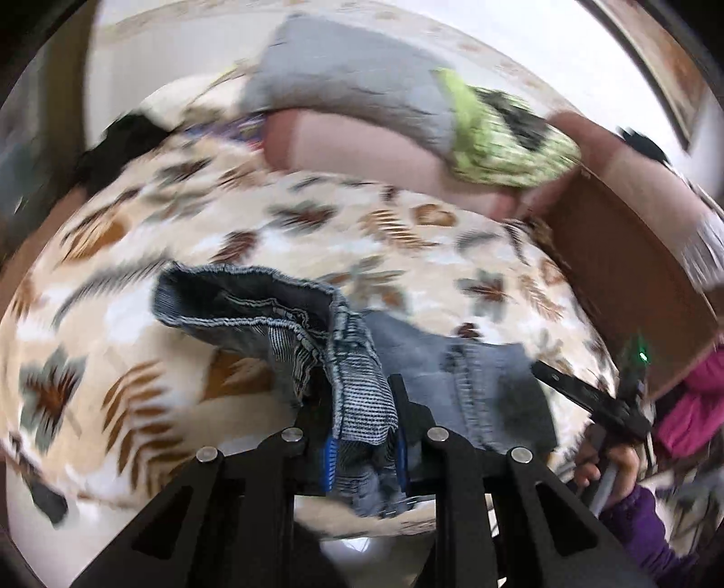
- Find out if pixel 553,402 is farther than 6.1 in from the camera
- yep
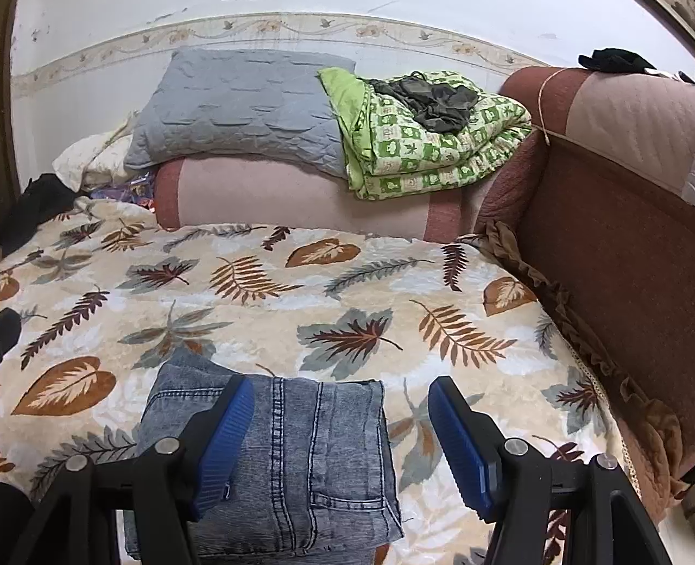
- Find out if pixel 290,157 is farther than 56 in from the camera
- nope
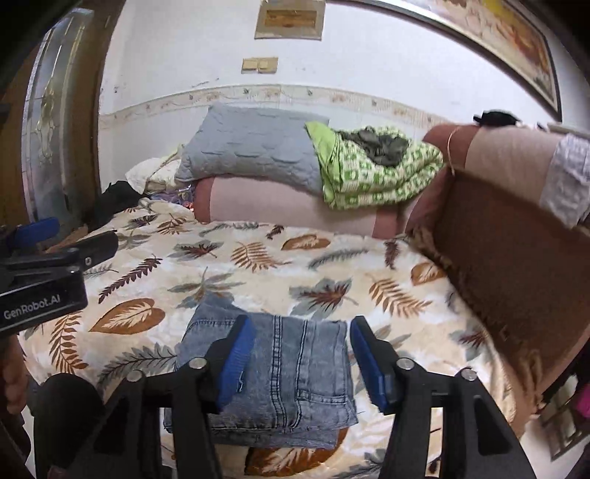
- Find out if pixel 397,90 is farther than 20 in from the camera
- yep
